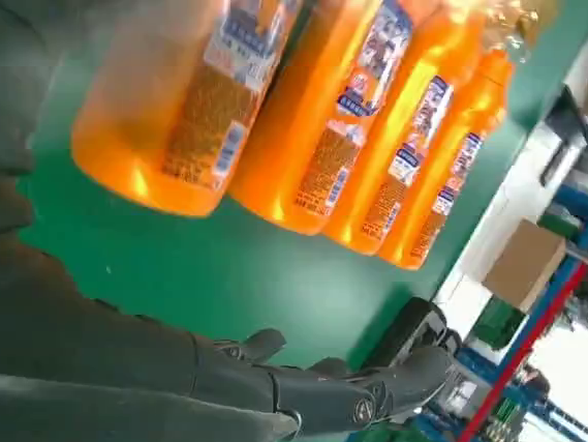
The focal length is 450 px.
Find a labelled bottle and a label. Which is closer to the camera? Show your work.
Labelled bottle: at (475, 114), depth ≈ 49.5 cm
Label: at (409, 157), depth ≈ 41.7 cm
Compare the depths: 41.7 < 49.5
Closer to the camera: label
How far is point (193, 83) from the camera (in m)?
0.218
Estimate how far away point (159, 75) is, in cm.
21.3
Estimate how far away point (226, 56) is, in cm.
22.3
